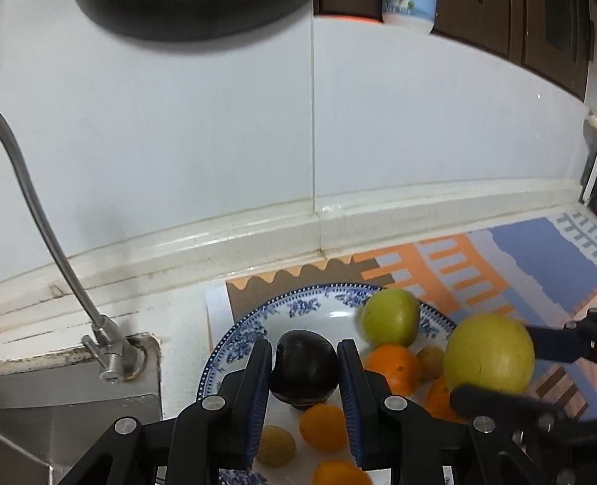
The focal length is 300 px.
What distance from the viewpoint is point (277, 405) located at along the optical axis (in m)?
0.186

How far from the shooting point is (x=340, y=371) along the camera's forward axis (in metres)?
0.104

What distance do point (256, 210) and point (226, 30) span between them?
0.584 feet

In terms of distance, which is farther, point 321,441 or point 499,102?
point 499,102

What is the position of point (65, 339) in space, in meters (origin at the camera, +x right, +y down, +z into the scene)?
(-0.256, 0.097, 0.236)

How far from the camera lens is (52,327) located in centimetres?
24.6

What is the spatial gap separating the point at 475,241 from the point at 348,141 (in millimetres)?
215

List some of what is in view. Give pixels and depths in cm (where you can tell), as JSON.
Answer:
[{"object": "small green apple", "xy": [392, 316], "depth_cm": 20.1}, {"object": "steel sink", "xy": [42, 427]}, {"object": "round blue-and-white patterned ceramic plate", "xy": [240, 345], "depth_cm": 22.2}, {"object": "pale kitchen bench", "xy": [172, 312], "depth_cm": 26.9}]

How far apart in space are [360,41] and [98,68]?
0.752 feet

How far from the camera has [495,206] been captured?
1.276ft

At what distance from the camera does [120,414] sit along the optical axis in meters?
0.191

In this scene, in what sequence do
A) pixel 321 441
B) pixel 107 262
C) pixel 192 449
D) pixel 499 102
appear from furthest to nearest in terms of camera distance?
pixel 499 102
pixel 107 262
pixel 321 441
pixel 192 449

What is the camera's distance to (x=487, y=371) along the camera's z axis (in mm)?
99

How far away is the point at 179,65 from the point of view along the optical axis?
198 millimetres

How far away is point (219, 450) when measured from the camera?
6.1cm

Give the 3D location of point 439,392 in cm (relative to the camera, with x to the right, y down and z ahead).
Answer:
(9.2, 9.5, 15.8)

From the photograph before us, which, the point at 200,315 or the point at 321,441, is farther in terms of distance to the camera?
the point at 200,315
